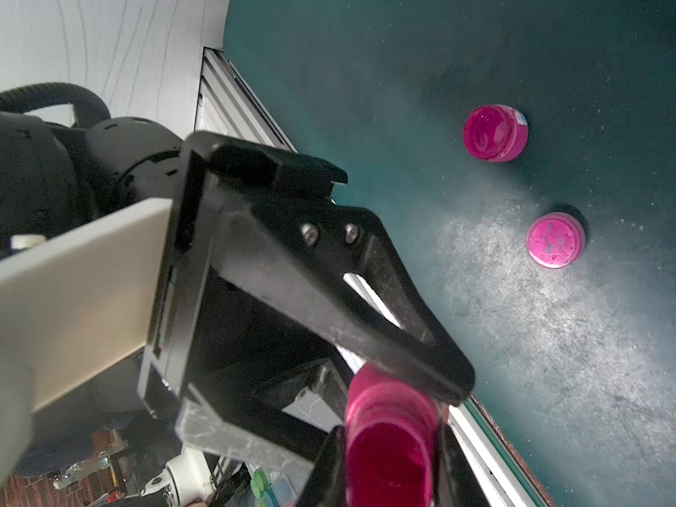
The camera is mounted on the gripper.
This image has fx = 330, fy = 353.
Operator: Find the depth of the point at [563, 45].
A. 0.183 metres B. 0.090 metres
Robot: A. 0.183 metres
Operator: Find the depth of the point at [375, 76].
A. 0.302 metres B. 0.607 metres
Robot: A. 0.302 metres
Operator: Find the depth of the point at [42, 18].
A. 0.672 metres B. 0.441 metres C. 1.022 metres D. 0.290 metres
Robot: B. 0.441 metres
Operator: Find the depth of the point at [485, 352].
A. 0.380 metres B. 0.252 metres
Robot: B. 0.252 metres
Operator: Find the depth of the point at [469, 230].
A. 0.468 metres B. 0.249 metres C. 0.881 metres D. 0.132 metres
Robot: B. 0.249 metres
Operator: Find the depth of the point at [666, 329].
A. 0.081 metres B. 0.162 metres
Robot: B. 0.162 metres
